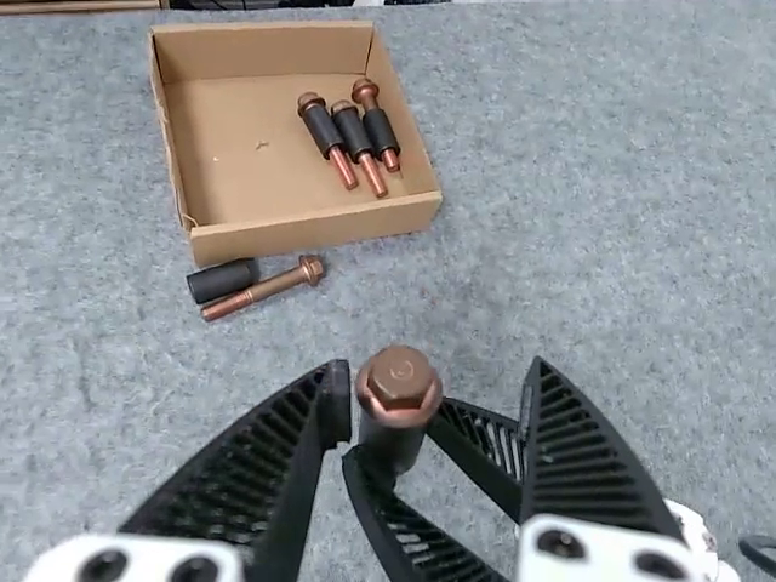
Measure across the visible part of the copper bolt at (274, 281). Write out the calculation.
Real span ≈ 7.5 cm
Endpoints: (206, 306), (323, 265)
Apparent span = √((323 - 206)² + (306 - 265)²) = 124 px
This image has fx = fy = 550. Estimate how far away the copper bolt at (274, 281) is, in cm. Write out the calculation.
Depth = focal length × real span / apparent span = 550 × 7.5 / 124 = 33.3 cm
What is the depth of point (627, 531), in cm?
7.8
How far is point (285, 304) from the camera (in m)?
0.353
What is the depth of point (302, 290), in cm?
35.9
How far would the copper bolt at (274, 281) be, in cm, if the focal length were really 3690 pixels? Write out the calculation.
Depth = focal length × real span / apparent span = 3690 × 7.5 / 124 = 223.2 cm
